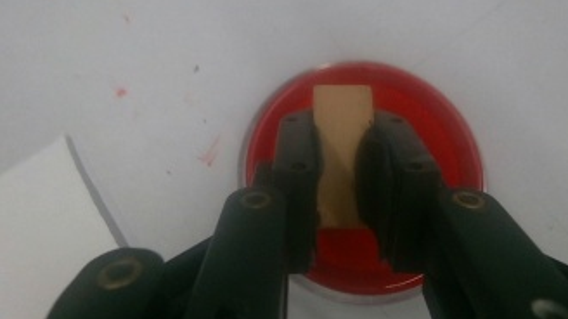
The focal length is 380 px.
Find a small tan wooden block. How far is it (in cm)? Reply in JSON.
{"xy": [342, 101], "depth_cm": 9.8}
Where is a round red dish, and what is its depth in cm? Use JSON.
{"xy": [348, 271], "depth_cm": 10.9}
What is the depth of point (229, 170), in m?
0.13
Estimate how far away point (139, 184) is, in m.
0.13
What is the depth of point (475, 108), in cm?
14.5
